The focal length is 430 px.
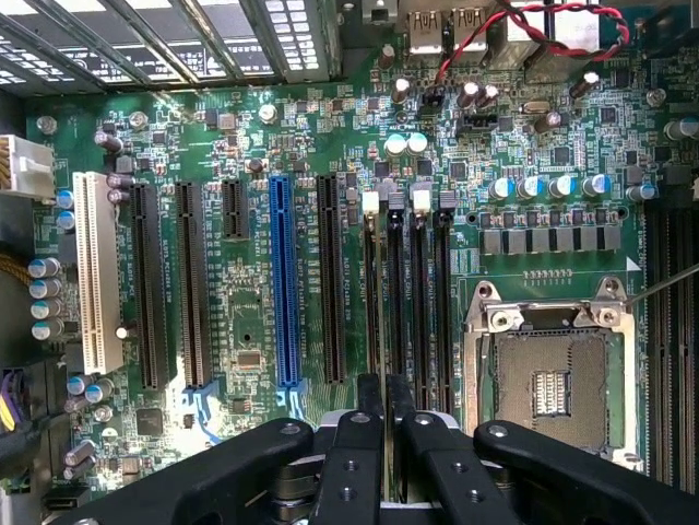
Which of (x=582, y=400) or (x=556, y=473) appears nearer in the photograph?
(x=556, y=473)

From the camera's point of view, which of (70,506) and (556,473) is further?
(70,506)

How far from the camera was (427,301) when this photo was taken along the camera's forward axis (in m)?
0.191

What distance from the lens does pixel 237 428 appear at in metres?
0.198

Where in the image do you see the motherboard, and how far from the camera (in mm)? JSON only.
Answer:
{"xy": [240, 284], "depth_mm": 196}

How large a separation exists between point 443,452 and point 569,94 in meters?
0.170

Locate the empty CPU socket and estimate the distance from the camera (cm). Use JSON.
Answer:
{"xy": [552, 383], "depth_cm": 19.2}

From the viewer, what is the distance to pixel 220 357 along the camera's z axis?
197mm

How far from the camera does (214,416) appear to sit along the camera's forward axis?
0.651ft

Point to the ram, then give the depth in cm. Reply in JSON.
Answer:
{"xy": [381, 295], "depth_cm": 19.0}

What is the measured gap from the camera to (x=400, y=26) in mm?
180

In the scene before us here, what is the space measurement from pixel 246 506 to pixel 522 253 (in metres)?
0.148

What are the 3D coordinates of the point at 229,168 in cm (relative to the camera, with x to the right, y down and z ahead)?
(-5.4, -4.5, 19.4)

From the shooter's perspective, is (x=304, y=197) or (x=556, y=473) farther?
(x=304, y=197)

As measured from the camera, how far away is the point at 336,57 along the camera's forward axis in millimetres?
177

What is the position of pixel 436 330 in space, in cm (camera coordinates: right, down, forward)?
(3.9, 2.8, 19.3)

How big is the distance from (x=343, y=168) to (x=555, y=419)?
0.486 feet

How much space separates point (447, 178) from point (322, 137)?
0.059 metres

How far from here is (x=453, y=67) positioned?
18.8 cm

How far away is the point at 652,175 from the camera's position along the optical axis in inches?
7.48
